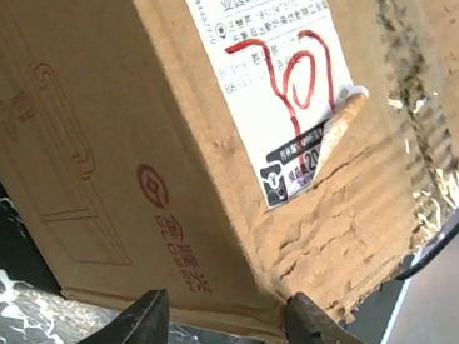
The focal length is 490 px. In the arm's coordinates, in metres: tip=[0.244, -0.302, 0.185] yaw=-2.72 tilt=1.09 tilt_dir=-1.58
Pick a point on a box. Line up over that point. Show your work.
Box: at (153, 89)
Going straight down, the gripper lands at: (38, 287)
Gap right in the picture ≈ -0.031 m, after correcting for the viewing angle (in raw pixels, the point is right of the landing spot)
Gap up in the picture ≈ 0.057 m
Picture right, in the arm's axes = (cos(yaw), sin(yaw)) = (cos(-2.72), sin(-2.72)) = (-0.912, -0.409)
Picture up, in the arm's axes = (-sin(yaw), cos(yaw)) = (0.409, -0.912)
Move = gap right · picture right + gap up · picture up = -0.031 · (-0.912, -0.409) + 0.057 · (0.409, -0.912) = (0.052, -0.039) m
Target = tip + move = (0.244, -0.302) + (0.052, -0.039) = (0.296, -0.341) m
Distance to move = √(0.052² + (-0.039)²) = 0.065 m
Lined up to begin with (within 0.02 m)? 0.065 ≥ 0.02, so no
